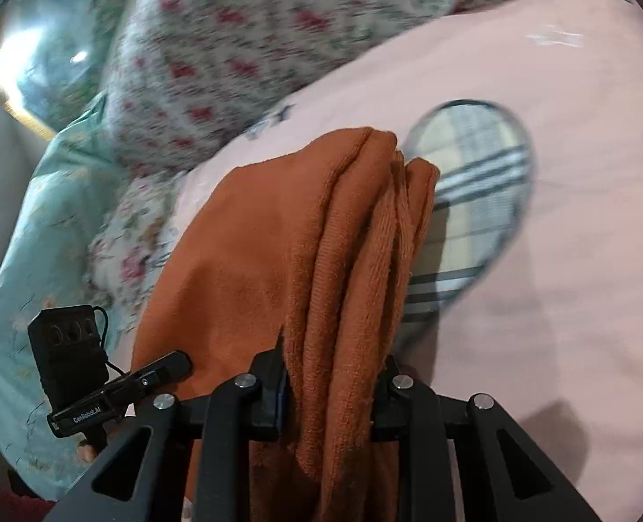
The floral quilt near [236, 49] or the orange knitted garment near [346, 243], farther from camera? Reply in plain English.
Between the floral quilt near [236, 49] and the orange knitted garment near [346, 243], the object deeper in the scene is the floral quilt.
Need depth of the spot at pixel [496, 165] from the camera. Reply in plain English.
Measured from the camera, the spot at pixel [496, 165] is 0.136 meters away.
Distance of the spot at pixel [493, 388] from the lens? Reply in plain English.
The camera is separated from the spot at pixel [493, 388] by 0.101 meters.
Give the depth of the spot at pixel [268, 72] relative to the camera. Reply in plain English.
Relative to the camera, the spot at pixel [268, 72] sits at a depth of 0.341 meters.
Distance of the spot at pixel [544, 342] from the lens? Reply in plain English.
From the lens, the spot at pixel [544, 342] is about 0.090 meters away.
how far past the spot at pixel [394, 263] is the spot at pixel [409, 69], depth-wise
Reply in plain English.
The depth of the spot at pixel [409, 69] exceeds that of the spot at pixel [394, 263] by 0.123 meters.
Give an estimate of the distance between the orange knitted garment near [346, 243] and the spot at pixel [493, 388]. Reply in plain English.
The distance of the orange knitted garment near [346, 243] from the spot at pixel [493, 388] is about 0.101 meters.
